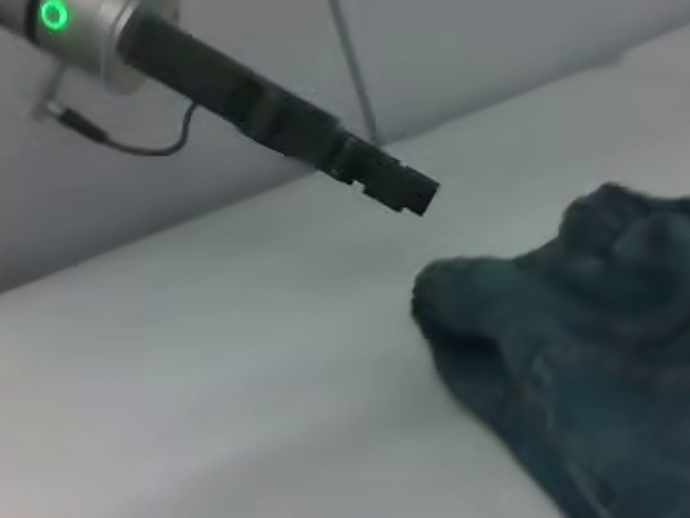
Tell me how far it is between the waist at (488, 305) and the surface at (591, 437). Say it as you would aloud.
twelve centimetres

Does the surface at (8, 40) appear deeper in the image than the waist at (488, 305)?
yes

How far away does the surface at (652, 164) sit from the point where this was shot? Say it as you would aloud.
sixty-nine centimetres

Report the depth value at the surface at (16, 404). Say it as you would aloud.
sixty-six centimetres

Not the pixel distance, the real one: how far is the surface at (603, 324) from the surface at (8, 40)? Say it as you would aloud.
forty-seven centimetres

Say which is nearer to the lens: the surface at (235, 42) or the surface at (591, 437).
the surface at (591, 437)

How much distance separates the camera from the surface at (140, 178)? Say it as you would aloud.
eighty-five centimetres

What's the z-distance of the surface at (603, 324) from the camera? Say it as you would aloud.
fifty-two centimetres

